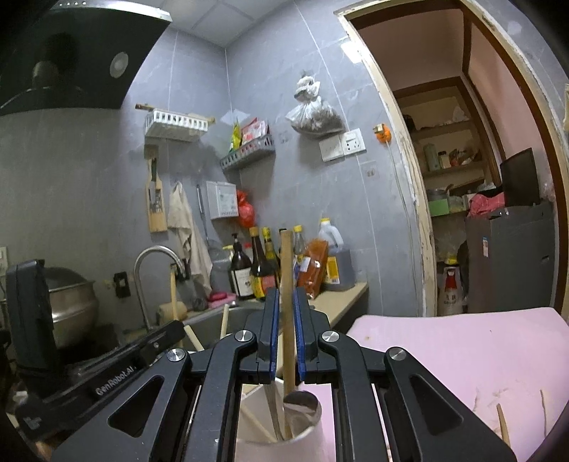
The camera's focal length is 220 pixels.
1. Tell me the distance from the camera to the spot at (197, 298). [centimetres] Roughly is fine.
Around 76 centimetres.
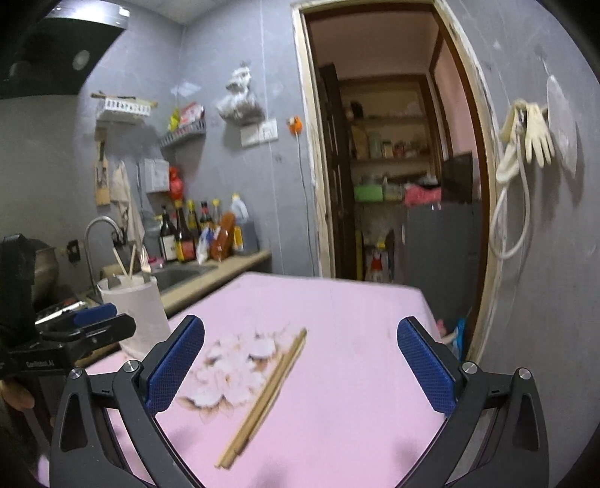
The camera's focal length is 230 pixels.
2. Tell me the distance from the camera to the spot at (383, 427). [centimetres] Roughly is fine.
Around 16 centimetres.
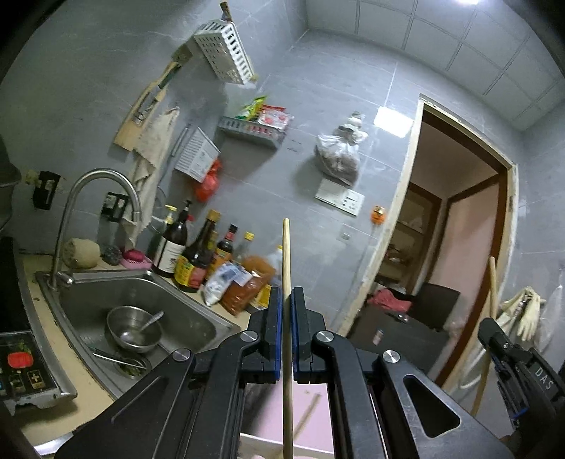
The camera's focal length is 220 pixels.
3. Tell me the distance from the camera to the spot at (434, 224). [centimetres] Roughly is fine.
Around 184 centimetres.
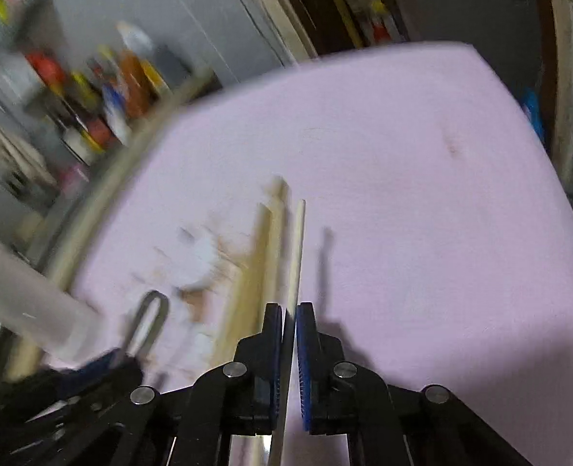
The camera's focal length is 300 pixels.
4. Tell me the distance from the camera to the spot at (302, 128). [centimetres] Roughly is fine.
Around 25 centimetres.
